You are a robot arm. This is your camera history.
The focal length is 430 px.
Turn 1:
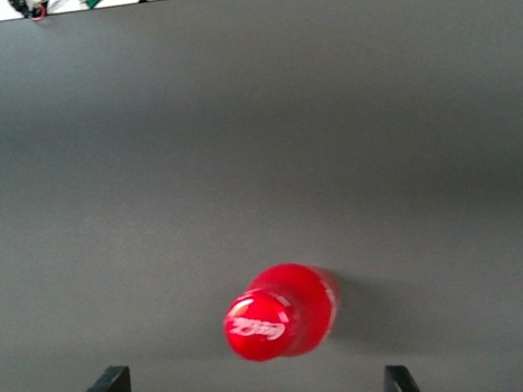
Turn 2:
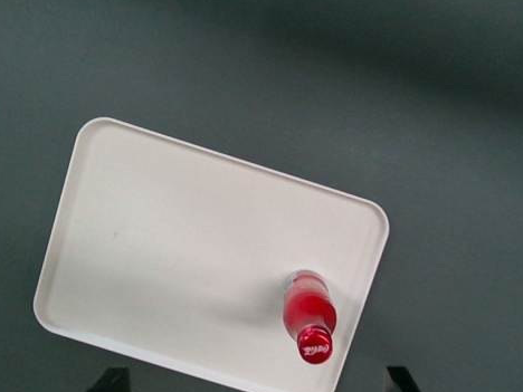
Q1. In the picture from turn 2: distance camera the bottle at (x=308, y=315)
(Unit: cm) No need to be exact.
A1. 38 centimeters.

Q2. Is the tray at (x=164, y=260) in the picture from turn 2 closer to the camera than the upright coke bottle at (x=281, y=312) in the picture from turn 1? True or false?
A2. False.

